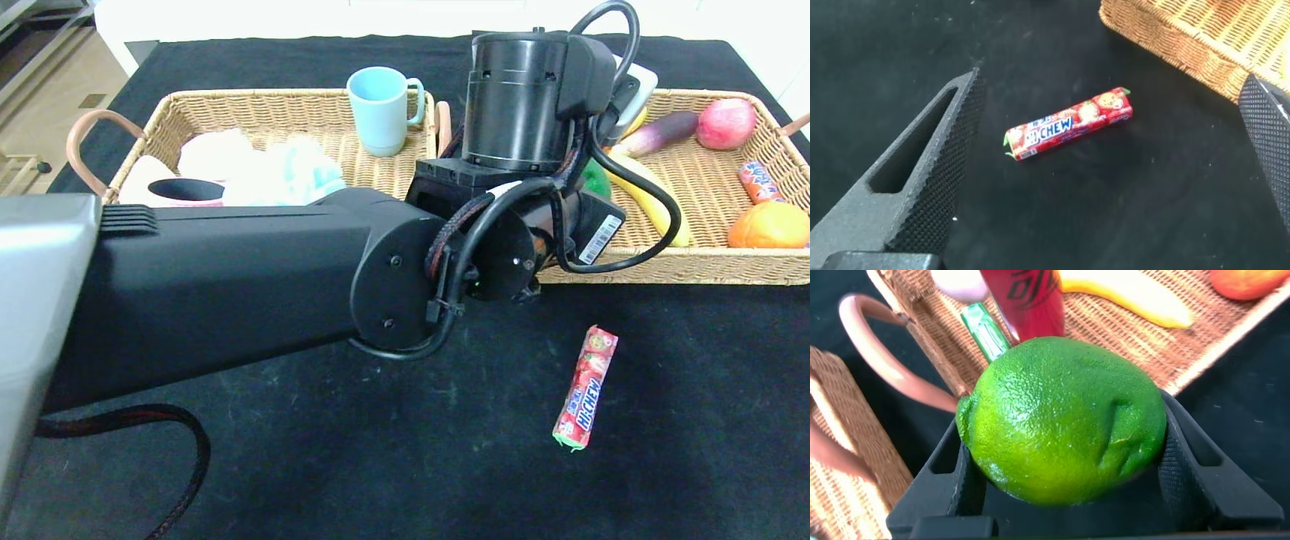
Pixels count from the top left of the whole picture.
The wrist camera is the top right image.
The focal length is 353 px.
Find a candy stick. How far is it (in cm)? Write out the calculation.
Position in the image: (1065, 123)
Edges: (1009, 147), (1129, 100)
Size in the image = √((1129 - 1009)² + (147 - 100)²) = 129 px
Physical size ≈ 12.8 cm
Distance = focal length × physical size / size in the image = 353 × 12.8 / 129 = 35.0 cm
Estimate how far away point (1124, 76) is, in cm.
39.5
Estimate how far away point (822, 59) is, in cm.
42.7
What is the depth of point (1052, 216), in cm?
32.8
